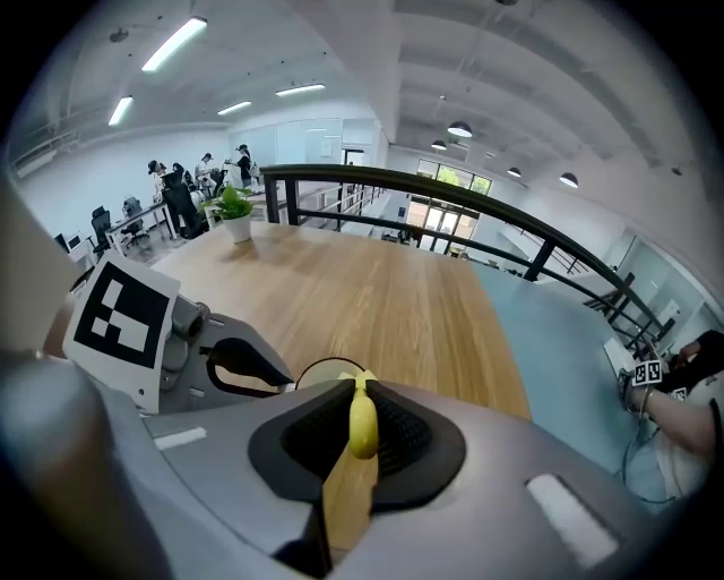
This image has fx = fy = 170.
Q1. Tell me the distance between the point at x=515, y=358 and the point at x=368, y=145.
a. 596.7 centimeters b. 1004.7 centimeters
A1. a.

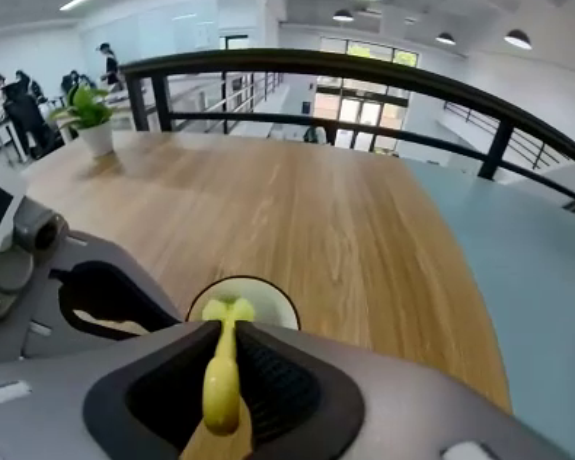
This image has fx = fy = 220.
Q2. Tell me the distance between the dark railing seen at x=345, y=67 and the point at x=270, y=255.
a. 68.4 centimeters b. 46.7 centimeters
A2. a.

